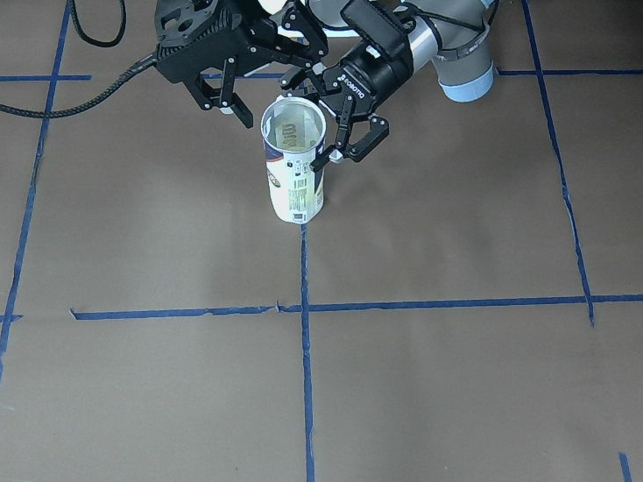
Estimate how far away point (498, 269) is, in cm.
87.4
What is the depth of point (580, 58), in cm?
103.5
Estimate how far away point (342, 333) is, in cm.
81.8
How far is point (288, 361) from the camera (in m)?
0.806
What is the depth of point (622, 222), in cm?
91.6
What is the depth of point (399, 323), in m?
0.831
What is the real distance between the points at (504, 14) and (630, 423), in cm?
70.0
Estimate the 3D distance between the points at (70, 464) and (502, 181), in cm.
71.0
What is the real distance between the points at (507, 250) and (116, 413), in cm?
57.8
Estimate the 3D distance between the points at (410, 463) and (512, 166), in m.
0.471
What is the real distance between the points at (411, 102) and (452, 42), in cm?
21.5
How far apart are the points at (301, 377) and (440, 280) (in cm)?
23.6
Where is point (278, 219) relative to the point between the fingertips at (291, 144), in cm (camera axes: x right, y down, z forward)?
-3.2, 8.8, 14.1
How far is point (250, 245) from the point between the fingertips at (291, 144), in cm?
19.3
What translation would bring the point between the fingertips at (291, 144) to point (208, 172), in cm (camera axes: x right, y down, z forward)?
-14.1, 1.6, 17.5
